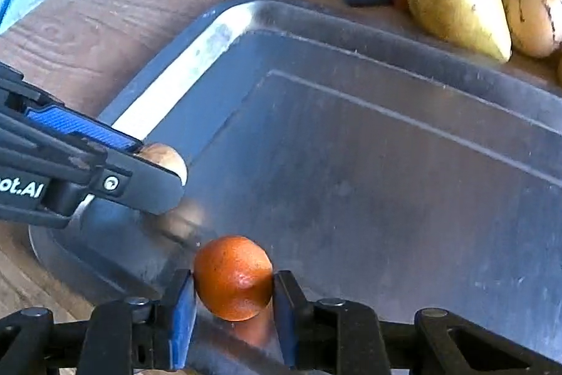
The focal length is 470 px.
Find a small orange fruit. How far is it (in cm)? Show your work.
Pixel: (234, 271)
Opposite edges: (233, 236), (233, 320)
Span in pixels = 320 − 236 = 84 px
True span ≈ 2.5 cm
Depth = focal length × true span ÷ span in pixels = 470 × 2.5 ÷ 84 = 14.0 cm
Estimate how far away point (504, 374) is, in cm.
6.1
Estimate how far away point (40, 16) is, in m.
0.325
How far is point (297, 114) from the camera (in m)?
0.232
